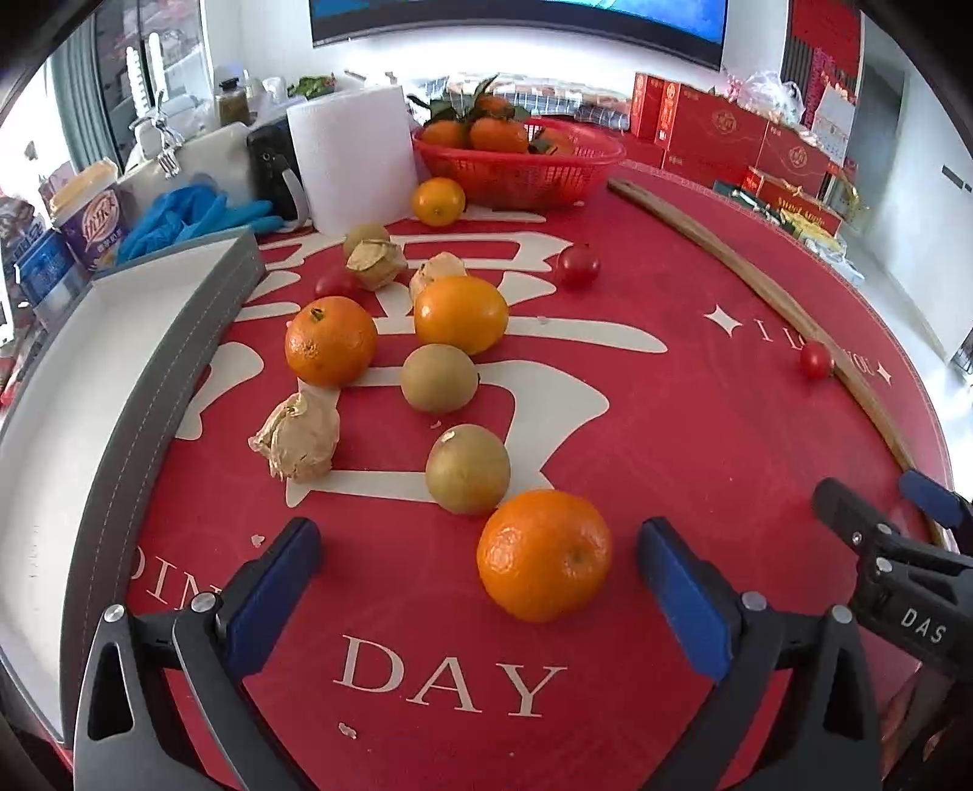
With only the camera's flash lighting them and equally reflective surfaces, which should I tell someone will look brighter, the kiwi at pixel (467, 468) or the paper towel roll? the kiwi
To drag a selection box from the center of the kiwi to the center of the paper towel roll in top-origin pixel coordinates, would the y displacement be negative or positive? negative
